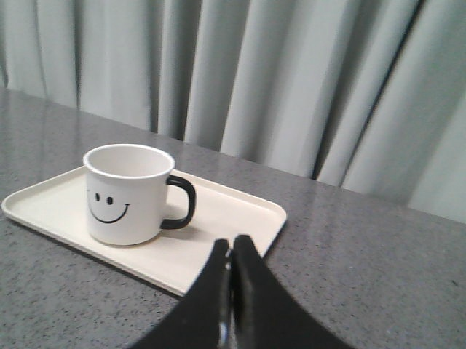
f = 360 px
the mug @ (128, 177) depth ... 35.0 centimeters.
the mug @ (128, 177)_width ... 11.1 centimeters.
